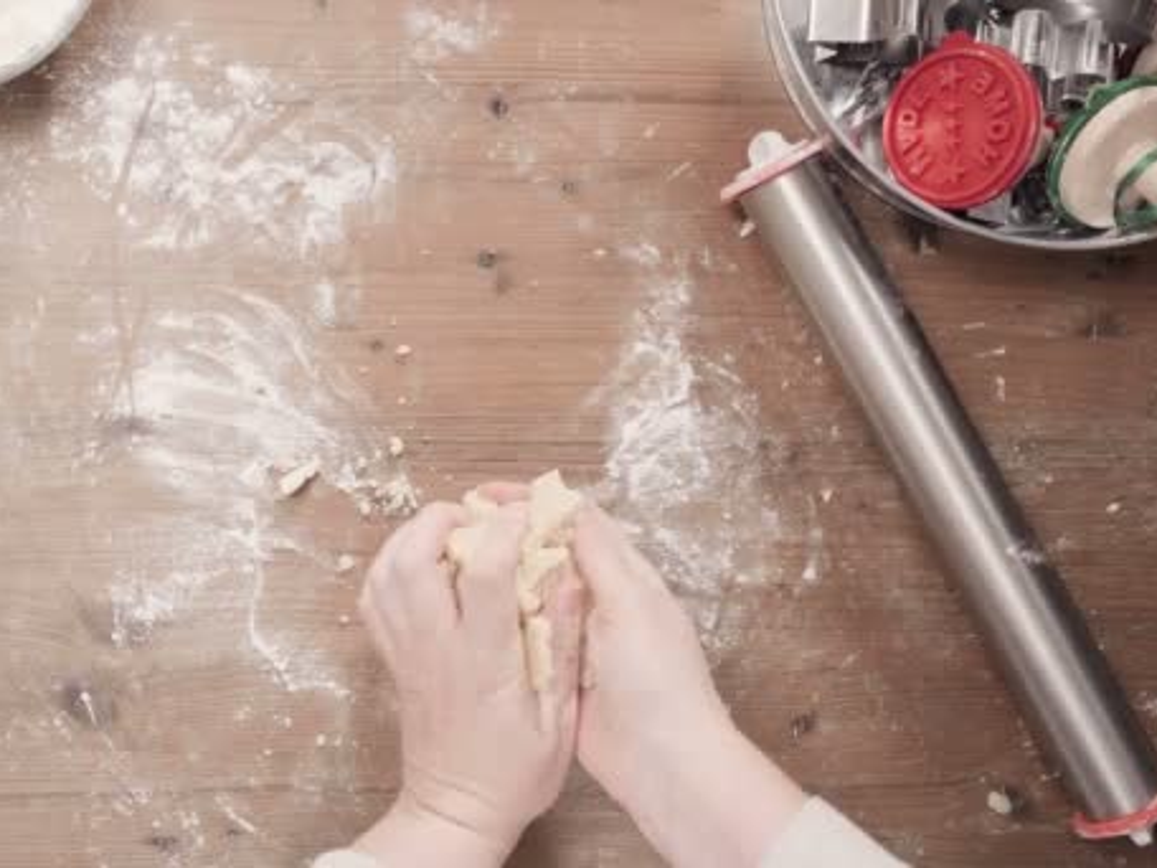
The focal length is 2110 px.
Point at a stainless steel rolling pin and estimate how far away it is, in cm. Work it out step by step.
Location: (962, 498)
Edge pixels: (759, 138), (1150, 838)
Span in the image = √((1150 − 759)² + (838 − 138)²) = 802 px
True span ≈ 40.7 cm
Distance = focal length × true span ÷ span in the image = 2110 × 40.7 ÷ 802 = 107.1 cm
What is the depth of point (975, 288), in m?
1.11
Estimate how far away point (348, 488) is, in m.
1.09
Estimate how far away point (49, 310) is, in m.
1.08
